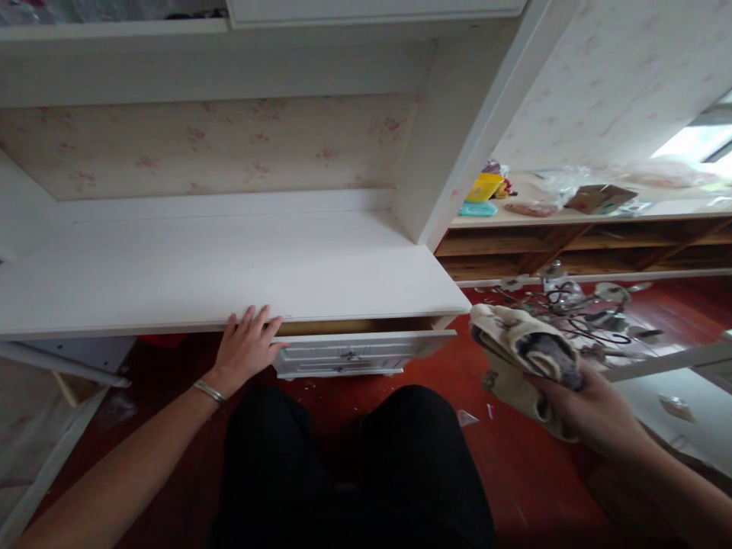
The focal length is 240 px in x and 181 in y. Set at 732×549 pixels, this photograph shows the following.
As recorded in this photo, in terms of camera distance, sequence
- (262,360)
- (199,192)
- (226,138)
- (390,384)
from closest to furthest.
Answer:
(262,360) → (226,138) → (199,192) → (390,384)

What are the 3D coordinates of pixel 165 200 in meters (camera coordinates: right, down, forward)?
(-0.700, -0.348, 0.699)

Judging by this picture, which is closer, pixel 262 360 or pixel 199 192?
pixel 262 360

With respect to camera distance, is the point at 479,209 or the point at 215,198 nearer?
the point at 215,198

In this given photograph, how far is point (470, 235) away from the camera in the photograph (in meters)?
1.331

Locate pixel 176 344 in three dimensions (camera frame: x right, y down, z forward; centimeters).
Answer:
(-99.6, 49.0, 106.5)

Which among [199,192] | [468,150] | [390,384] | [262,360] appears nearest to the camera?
[262,360]

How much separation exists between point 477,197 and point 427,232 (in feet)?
2.330

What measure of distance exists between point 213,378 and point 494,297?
5.520 feet

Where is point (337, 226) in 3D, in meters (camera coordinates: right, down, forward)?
(-0.100, -0.216, 0.794)

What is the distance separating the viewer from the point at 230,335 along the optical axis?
1.258ft

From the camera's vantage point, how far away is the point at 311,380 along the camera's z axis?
3.555 ft

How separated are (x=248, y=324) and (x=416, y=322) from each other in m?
0.388

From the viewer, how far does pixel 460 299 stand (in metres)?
0.585

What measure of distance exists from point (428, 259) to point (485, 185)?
75.0 centimetres

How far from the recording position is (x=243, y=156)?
0.646 metres

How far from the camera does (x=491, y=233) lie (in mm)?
1363

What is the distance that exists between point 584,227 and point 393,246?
1.307 meters

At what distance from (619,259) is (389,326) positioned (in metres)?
2.080

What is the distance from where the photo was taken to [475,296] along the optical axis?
1.721 m

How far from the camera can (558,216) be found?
4.479 feet

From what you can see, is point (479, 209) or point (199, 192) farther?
point (479, 209)

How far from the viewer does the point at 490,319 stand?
37.6 cm
